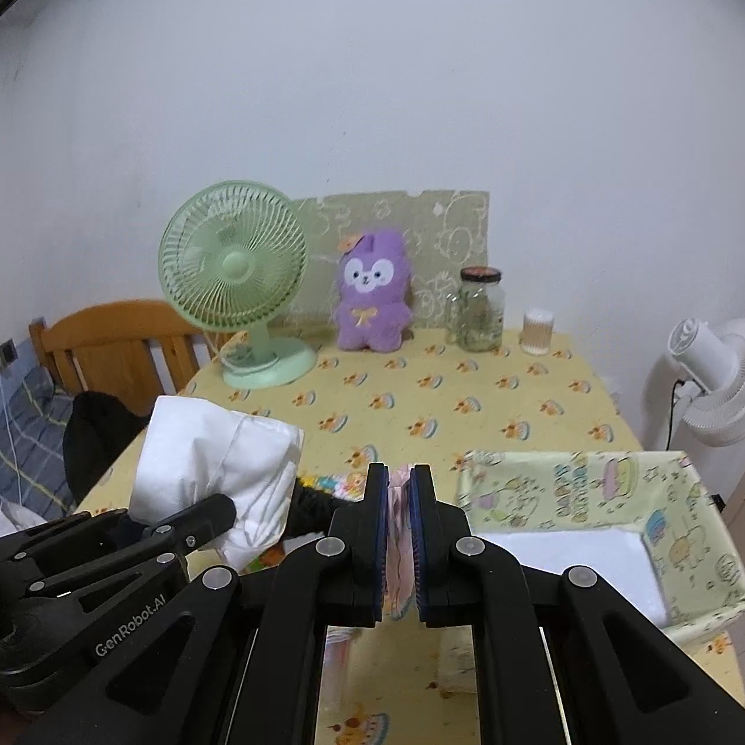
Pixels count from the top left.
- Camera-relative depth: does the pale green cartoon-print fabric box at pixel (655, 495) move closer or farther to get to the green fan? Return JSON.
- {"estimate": "farther"}
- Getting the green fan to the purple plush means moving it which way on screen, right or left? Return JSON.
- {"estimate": "right"}
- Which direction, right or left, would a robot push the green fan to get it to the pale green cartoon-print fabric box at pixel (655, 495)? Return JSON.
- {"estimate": "right"}
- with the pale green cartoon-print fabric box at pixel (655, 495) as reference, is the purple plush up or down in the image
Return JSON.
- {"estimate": "up"}
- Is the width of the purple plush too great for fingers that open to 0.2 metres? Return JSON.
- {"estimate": false}
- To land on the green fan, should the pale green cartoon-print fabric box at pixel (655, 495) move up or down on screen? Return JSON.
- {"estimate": "up"}
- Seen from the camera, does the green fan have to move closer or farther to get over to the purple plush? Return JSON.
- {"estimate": "farther"}
